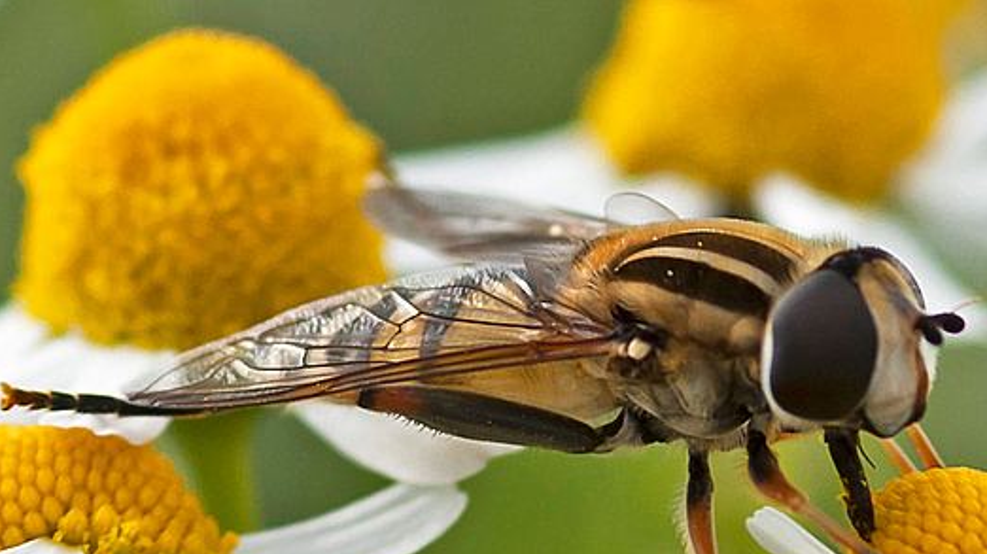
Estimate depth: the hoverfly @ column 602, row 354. 2.0 in
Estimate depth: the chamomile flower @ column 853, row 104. 2.5 in
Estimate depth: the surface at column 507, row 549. 2.8 in
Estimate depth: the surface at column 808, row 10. 2.5 in
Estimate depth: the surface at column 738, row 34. 2.5 in
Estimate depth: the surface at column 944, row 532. 1.7 in
